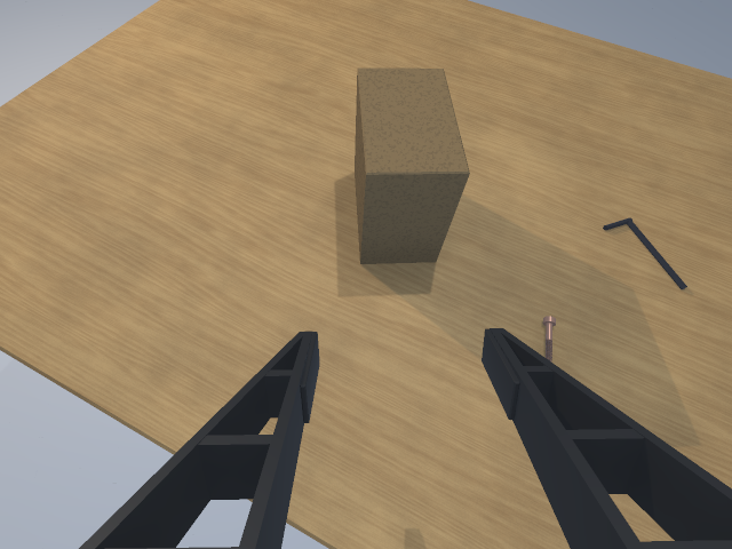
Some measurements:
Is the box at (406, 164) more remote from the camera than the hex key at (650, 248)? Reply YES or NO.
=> NO
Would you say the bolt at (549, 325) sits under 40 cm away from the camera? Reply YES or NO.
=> YES
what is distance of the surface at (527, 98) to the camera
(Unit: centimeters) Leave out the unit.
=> 37.5
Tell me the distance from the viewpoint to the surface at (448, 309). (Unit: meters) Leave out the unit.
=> 0.264
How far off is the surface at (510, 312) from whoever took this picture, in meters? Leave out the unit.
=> 0.264
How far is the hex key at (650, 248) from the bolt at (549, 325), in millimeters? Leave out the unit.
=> 111
